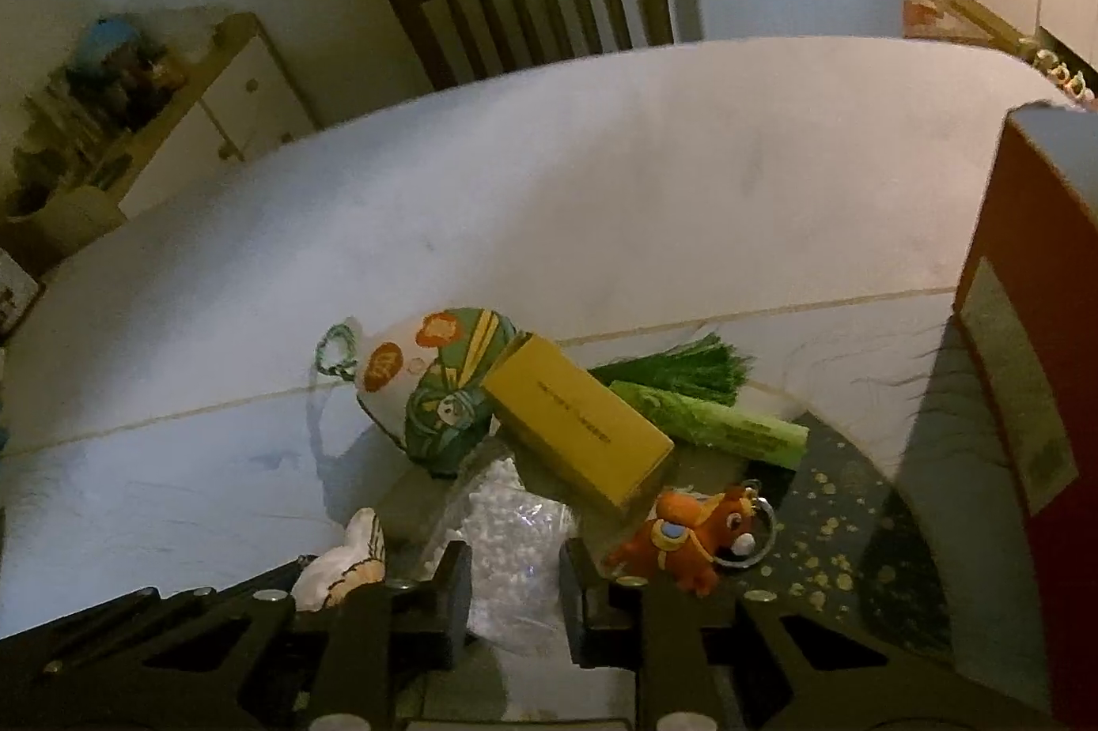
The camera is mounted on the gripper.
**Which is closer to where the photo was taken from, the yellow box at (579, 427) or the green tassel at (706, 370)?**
the yellow box

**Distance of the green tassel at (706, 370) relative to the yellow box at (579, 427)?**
2.7in

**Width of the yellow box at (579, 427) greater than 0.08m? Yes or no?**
no

